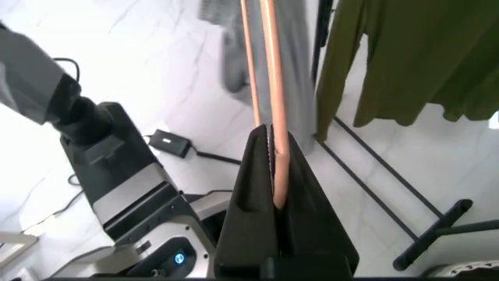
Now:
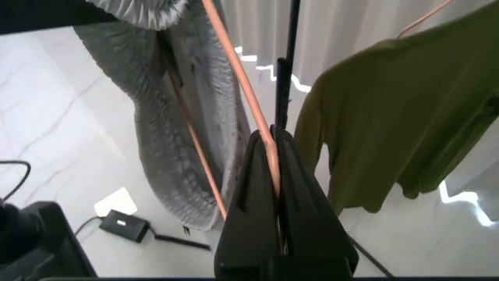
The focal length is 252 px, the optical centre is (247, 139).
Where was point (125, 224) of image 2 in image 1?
[169, 141]
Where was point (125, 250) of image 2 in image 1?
[172, 163]
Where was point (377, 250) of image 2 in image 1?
[408, 173]
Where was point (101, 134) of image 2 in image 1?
[140, 62]
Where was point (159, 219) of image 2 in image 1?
[200, 138]
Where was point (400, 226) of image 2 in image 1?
[435, 152]
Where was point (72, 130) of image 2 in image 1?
[113, 58]
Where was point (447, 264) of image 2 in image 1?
[480, 188]
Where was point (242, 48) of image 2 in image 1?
out of view
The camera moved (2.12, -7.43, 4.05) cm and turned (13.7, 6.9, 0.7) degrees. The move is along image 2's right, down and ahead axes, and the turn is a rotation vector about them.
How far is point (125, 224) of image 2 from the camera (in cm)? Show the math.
Same point in image 1: (169, 141)
Lens distortion: small
With the camera's turn undone = (169, 141) rotated by (-13.7, -6.9, -0.7) degrees = (131, 205)
Shift in y = 205 - 224 = -19 px
Pixels from centre = 205 - 139 = 66 px
Depth = (focal length * move down - pixels from centre * move ahead) / shift = (252 * (-7.43) - 66 * 4.05) / (-19) = (-1872.36 - 267.3) / (-19) = -2139.66 / (-19) = 112.6 cm
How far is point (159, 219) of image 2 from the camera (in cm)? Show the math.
Same point in image 1: (200, 138)
Lens distortion: small
With the camera's turn undone = (200, 138) rotated by (-13.7, -6.9, -0.7) degrees = (166, 201)
Shift in y = 201 - 219 = -18 px
Pixels from centre = 201 - 139 = 62 px
Depth = (focal length * move down - pixels from centre * move ahead) / shift = (252 * (-7.43) - 62 * 4.05) / (-18) = (-1872.36 - 251.1) / (-18) = -2123.46 / (-18) = 118.0 cm
